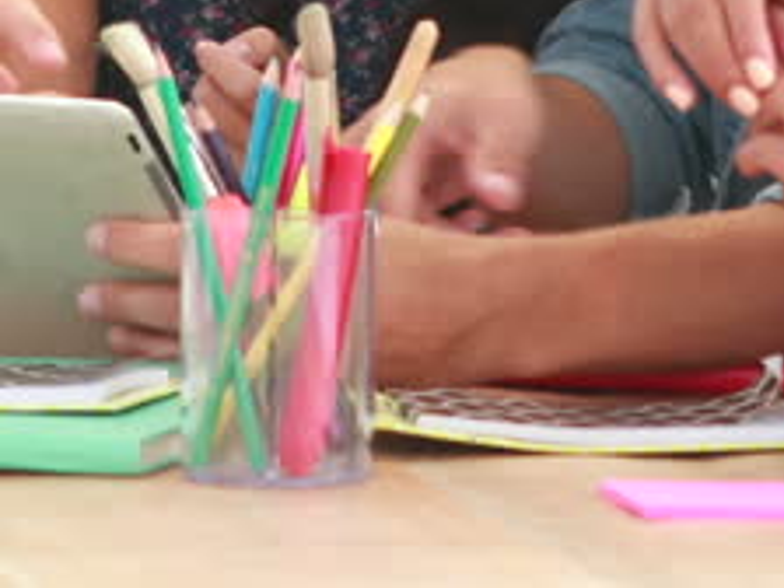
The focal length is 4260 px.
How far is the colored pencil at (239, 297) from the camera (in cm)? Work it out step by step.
Edges: (286, 75), (249, 465)
Physical span across the line of sight ≈ 14.9 cm
Span in the image = √((286 − 249)² + (465 − 75)²) = 392 px
Depth = focal length × physical span ÷ span in the image = 4260 × 14.9 ÷ 392 = 161.9 cm
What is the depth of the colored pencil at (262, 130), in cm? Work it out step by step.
Edges: (276, 60), (244, 197)
Physical span across the line of sight ≈ 5.5 cm
Span in the image = √((276 − 244)² + (197 − 60)²) = 141 px
Depth = focal length × physical span ÷ span in the image = 4260 × 5.5 ÷ 141 = 166.2 cm
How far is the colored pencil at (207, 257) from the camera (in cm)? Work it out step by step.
Edges: (162, 61), (197, 468)
Physical span across the line of sight ≈ 15.7 cm
Span in the image = √((197 − 162)² + (468 − 61)²) = 409 px
Depth = focal length × physical span ÷ span in the image = 4260 × 15.7 ÷ 409 = 163.5 cm
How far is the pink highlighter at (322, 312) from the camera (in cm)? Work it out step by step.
Edges: (354, 150), (299, 477)
Physical span across the line of sight ≈ 12.6 cm
Span in the image = √((354 − 299)² + (477 − 150)²) = 332 px
Depth = focal length × physical span ÷ span in the image = 4260 × 12.6 ÷ 332 = 161.7 cm
